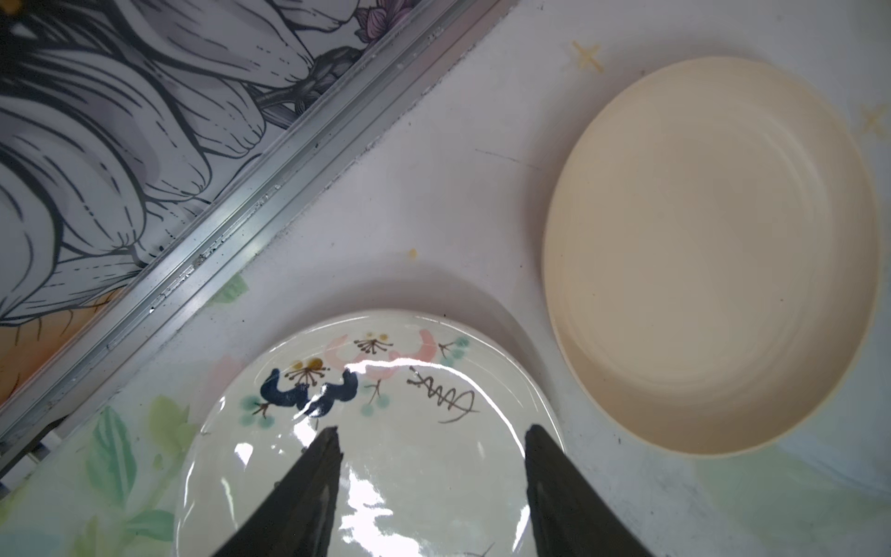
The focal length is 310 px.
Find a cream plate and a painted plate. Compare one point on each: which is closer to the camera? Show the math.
Cream plate: pixel (709, 256), depth: about 19.0 cm
Painted plate: pixel (385, 381), depth: about 16.7 cm
Compare the depths: 16.7 < 19.0
Closer: painted plate
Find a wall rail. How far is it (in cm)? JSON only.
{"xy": [231, 227], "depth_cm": 20.5}
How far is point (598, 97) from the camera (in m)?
0.18
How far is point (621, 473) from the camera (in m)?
0.19
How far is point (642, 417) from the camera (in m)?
0.17
